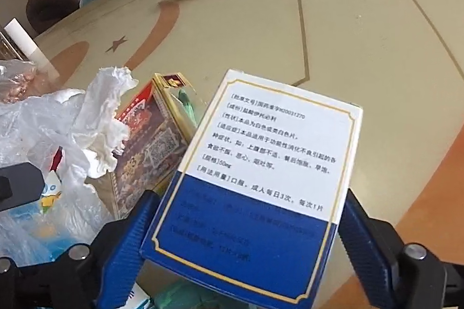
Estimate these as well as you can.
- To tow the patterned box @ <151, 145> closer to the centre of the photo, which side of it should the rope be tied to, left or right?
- right
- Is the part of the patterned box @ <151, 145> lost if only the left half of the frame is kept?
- no
